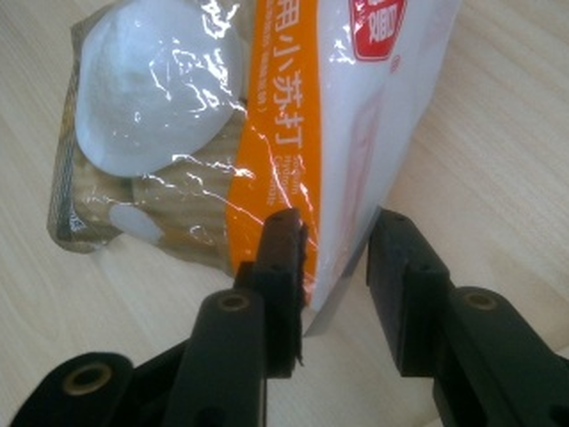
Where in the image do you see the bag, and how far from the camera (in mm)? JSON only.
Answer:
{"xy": [192, 134], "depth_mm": 159}

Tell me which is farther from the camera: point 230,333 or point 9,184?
point 9,184

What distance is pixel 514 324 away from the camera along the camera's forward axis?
0.06 metres

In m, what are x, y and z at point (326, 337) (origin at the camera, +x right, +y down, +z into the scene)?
(0.018, 0.052, 0.161)

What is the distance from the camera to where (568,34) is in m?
0.14

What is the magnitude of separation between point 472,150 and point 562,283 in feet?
0.19

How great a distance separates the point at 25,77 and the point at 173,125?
141 mm

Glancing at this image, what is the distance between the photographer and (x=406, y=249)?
82 millimetres

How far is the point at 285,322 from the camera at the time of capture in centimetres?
7.7

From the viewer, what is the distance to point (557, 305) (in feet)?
0.44

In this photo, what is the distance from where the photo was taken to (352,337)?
0.518ft

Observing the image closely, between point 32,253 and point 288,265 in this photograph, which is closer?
point 288,265

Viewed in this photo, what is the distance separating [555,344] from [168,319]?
0.16 meters

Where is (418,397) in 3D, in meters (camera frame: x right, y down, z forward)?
(0.052, 0.071, 0.147)

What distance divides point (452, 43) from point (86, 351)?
228 millimetres

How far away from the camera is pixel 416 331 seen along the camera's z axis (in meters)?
0.08

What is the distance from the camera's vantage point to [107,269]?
8.03 inches
